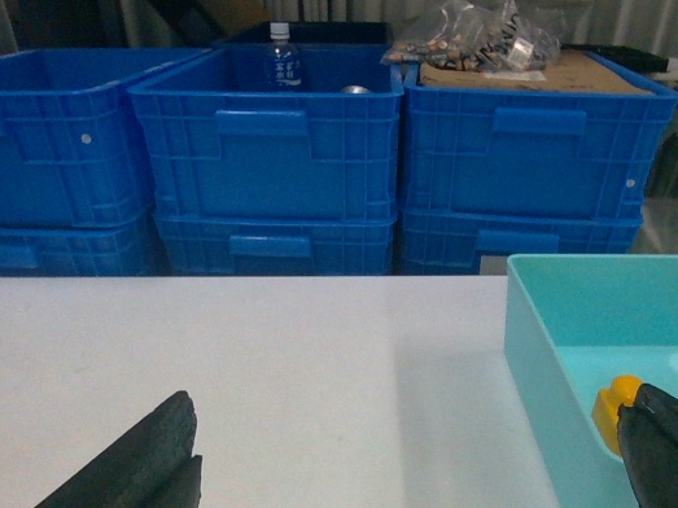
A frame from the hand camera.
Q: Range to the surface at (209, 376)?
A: About 49 cm.
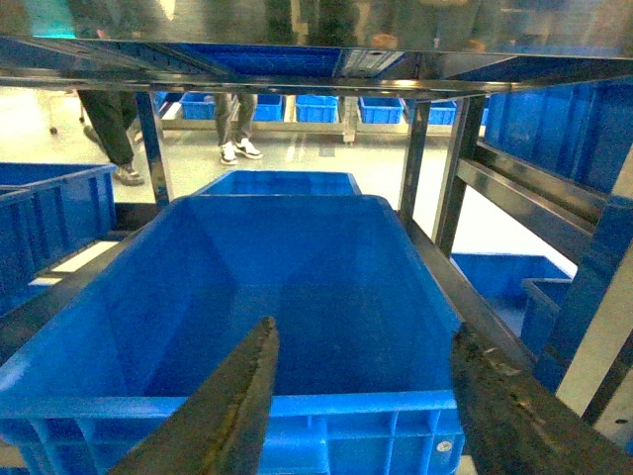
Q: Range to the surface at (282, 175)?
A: About 106 cm.
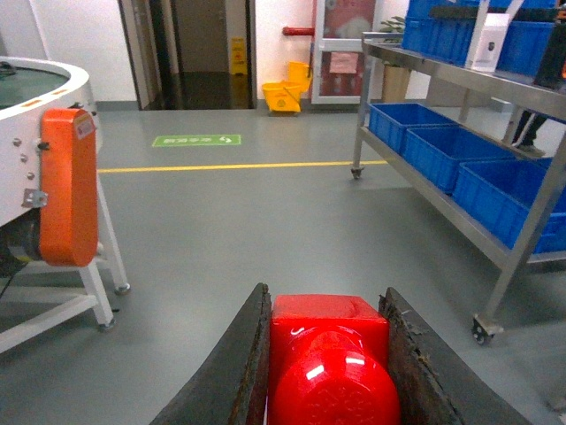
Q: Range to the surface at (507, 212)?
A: About 123 cm.
